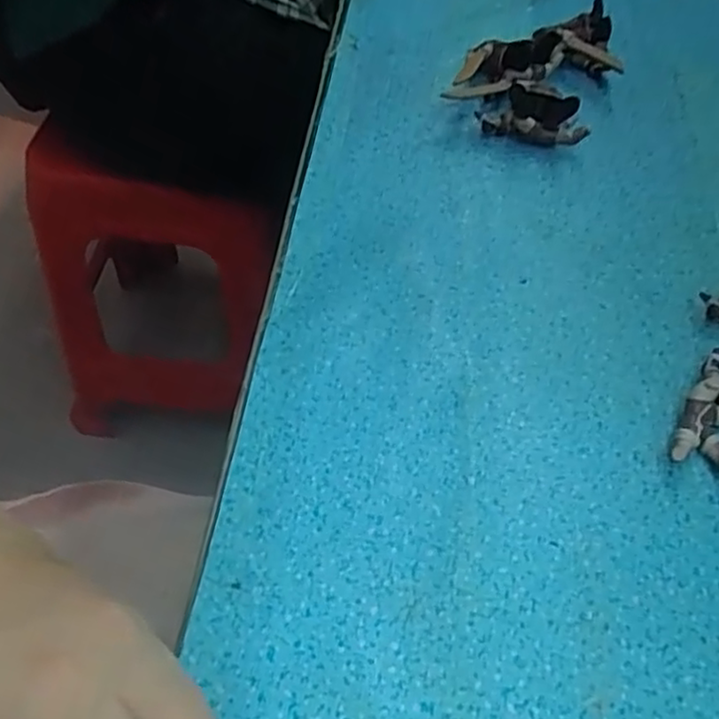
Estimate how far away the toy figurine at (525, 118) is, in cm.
41.2
